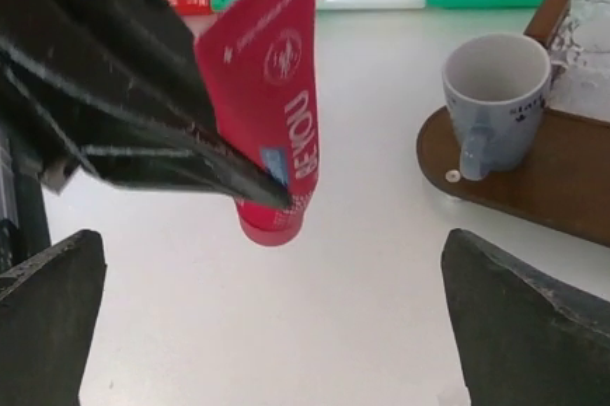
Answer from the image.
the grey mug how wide ~6.2 centimeters
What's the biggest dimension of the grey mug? ~9.6 centimeters
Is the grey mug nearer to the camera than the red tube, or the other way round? The red tube
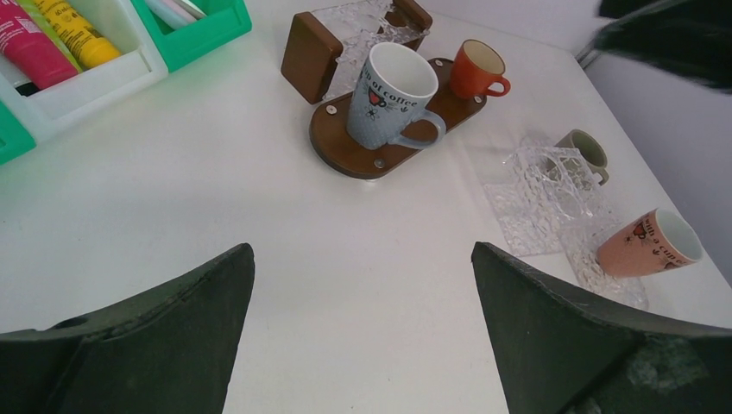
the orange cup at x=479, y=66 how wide ~6.9 centimeters
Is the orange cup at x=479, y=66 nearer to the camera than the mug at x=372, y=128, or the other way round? The mug
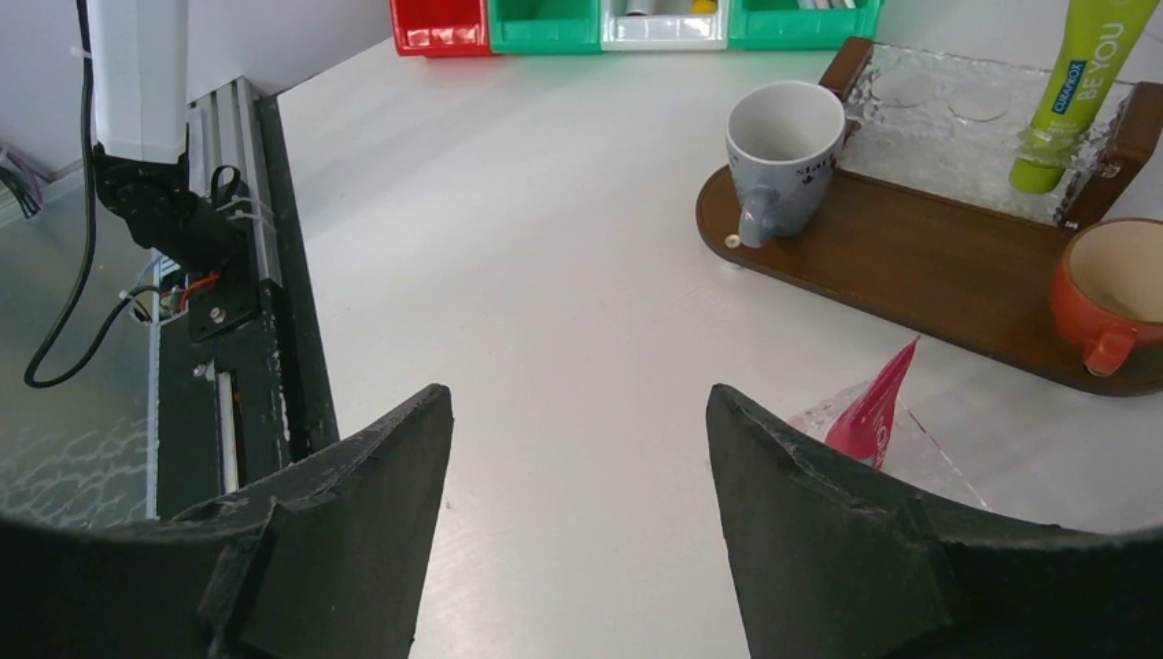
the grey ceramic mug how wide ~6.1 centimeters
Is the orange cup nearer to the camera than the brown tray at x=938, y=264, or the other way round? The orange cup
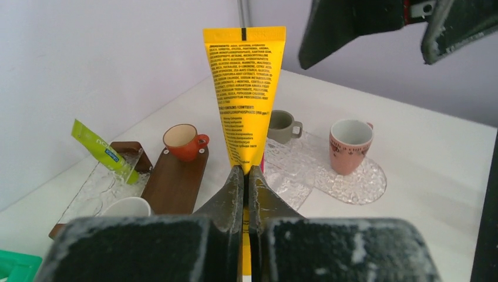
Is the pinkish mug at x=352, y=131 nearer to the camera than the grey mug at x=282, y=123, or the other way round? The pinkish mug
